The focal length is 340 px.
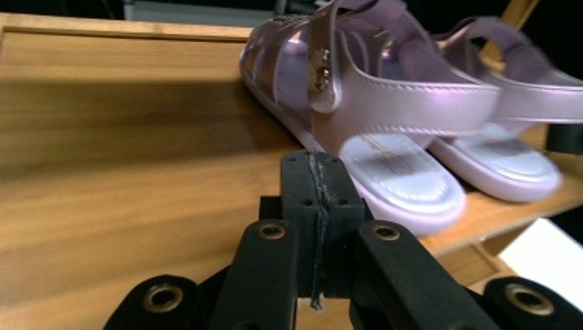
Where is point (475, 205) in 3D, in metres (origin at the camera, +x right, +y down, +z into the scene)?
(0.089, 0.020, 0.165)

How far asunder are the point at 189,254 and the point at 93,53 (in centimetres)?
15.7

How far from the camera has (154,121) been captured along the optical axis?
0.166 meters

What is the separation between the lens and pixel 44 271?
97 mm

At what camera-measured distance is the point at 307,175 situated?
0.091m

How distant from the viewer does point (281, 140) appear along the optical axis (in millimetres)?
180

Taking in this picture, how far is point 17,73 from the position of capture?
16.7 centimetres

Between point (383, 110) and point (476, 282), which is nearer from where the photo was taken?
point (383, 110)

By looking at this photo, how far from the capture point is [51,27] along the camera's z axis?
8.12 inches

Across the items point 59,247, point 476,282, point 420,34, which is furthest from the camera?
point 476,282

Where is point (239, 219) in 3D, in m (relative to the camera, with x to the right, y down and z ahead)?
(-0.020, 0.021, 0.131)

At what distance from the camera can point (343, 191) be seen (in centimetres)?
8.3

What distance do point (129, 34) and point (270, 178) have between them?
15.7cm

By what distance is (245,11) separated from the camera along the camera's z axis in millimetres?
1772

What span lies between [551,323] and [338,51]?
110mm

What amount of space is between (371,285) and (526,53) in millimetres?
190

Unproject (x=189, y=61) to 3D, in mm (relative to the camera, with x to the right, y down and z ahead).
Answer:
(-68, -69, 222)

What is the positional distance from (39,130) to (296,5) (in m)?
1.975

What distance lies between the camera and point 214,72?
0.219 meters

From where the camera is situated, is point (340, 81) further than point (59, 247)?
Yes

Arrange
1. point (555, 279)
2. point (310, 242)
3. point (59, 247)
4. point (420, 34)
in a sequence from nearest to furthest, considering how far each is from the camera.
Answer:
point (310, 242), point (59, 247), point (420, 34), point (555, 279)

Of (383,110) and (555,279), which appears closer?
(383,110)

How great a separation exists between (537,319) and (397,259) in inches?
0.86
